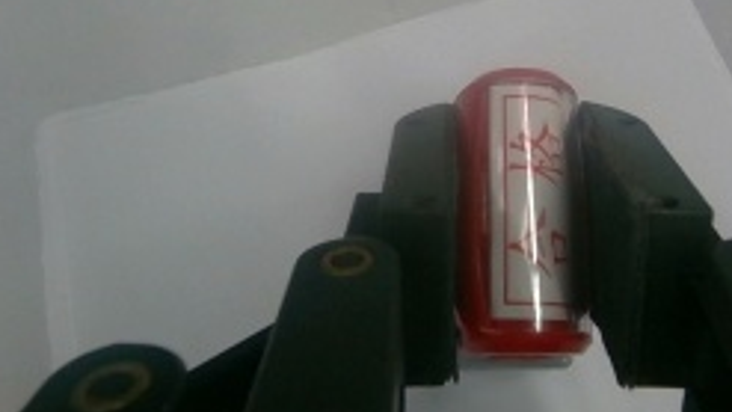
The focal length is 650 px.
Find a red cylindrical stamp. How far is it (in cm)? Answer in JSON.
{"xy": [523, 309], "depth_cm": 9.0}
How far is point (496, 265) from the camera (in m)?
0.092
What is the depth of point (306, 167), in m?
0.138
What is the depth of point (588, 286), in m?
0.093
